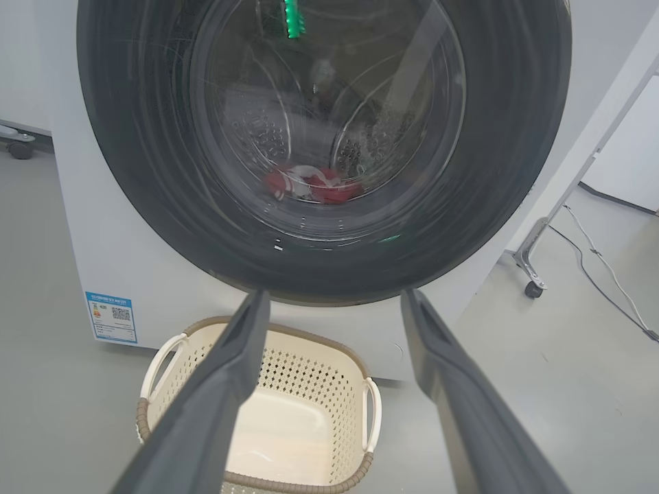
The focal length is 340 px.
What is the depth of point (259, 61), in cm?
38.5
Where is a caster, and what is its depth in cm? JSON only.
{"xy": [18, 148], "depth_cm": 84.6}
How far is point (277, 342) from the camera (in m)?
0.525
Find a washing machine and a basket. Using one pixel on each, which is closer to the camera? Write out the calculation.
Washing machine: at (303, 139), depth ≈ 44.6 cm
Basket: at (303, 441), depth ≈ 51.8 cm
Depths: 44.6 < 51.8
Closer to the camera: washing machine
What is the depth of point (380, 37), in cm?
36.0
